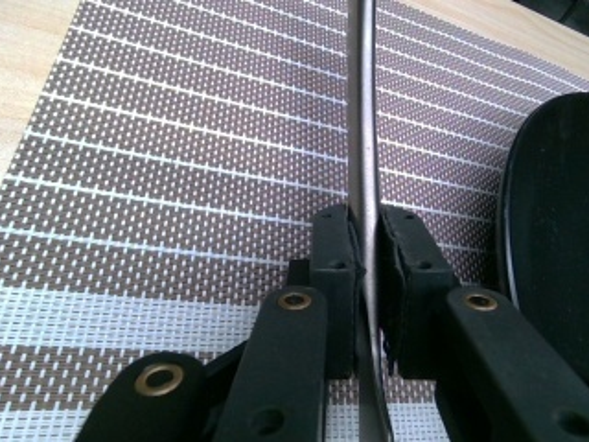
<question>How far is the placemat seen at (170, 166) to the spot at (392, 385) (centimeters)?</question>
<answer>Around 8.1 cm, point to point.</answer>
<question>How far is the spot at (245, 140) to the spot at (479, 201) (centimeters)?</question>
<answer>Around 8.9 cm, point to point.</answer>
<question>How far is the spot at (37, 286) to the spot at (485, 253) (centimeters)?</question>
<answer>Around 12.9 cm, point to point.</answer>
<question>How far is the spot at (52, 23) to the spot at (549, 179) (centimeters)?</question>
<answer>Around 17.0 cm, point to point.</answer>
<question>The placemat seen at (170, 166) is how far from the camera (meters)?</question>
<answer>The depth is 0.111 m.</answer>
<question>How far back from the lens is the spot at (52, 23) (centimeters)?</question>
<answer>Maybe 11.9 cm.</answer>
